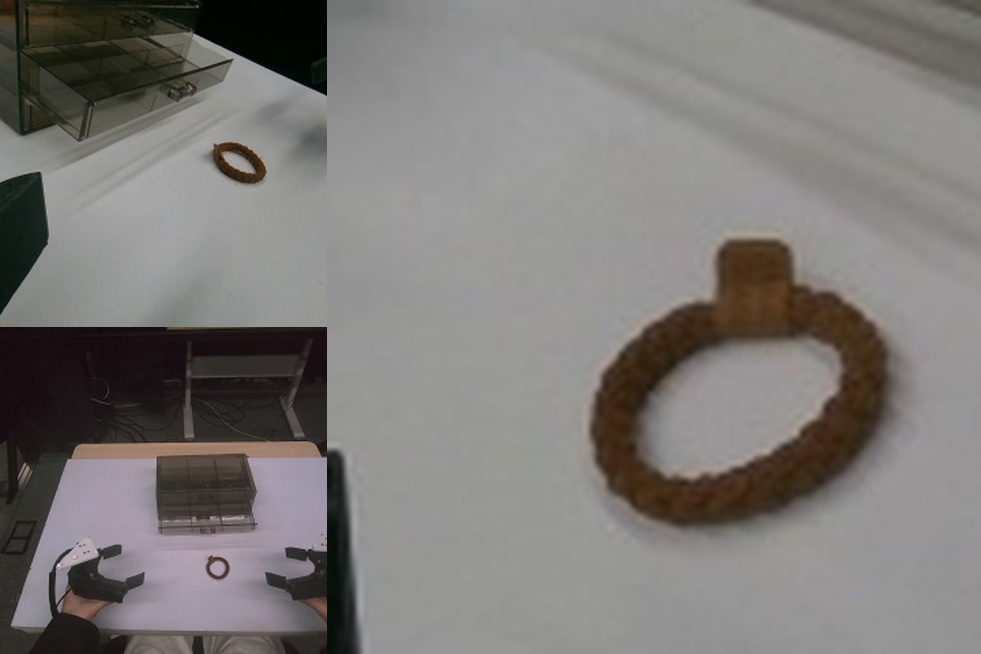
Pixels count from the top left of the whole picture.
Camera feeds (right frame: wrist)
Operator: In the actual world, the point at (767, 364) is how far from the point at (749, 633)?
Robot: 2.3in.
Operator: Which one is farther, camera-wise: the point at (715, 511) or the point at (604, 335)?
Robot: The point at (604, 335).
Operator: Give the depth of the point at (767, 364) relative to the camera.
Robot: 9.3in.
Operator: Tell me which of the point at (797, 20) and the point at (749, 633) sits nearer to the lens.
Robot: The point at (749, 633).
Operator: From the camera's point of view, is the point at (668, 575) more than 6in away?
Robot: Yes.
Operator: Range to the point at (365, 587)?
Robot: 9.2in.
Operator: What distance separates the point at (797, 20) from the point at (715, 511)?
Robot: 5.9in.
Operator: If you measured straight from the point at (365, 587) to the point at (604, 335) with a ruler, what would you get?
Robot: 2.6in.
